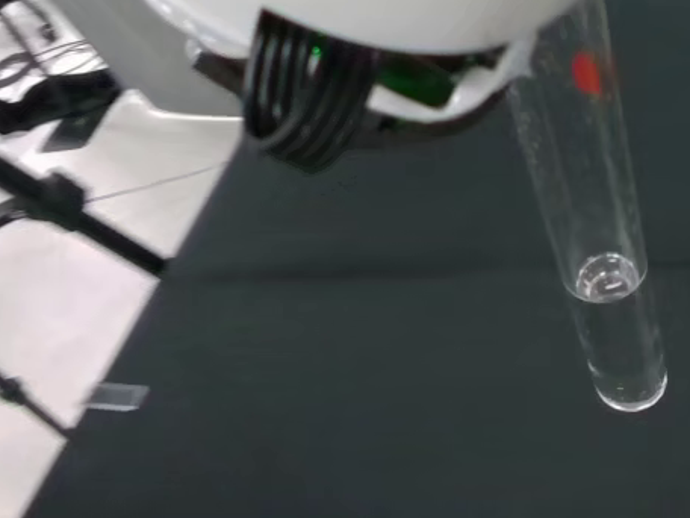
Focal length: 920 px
- the test tube at (599,265) distance from lens (cm): 29.2
- Euclidean distance point (254,337) to the test tube at (599,265) (cm): 34.5
- larger camera distance point (2,309) or point (20,149): point (20,149)
- point (149,261) z distance from camera (cm): 71.5
- point (424,367) depth estimate (cm): 53.7
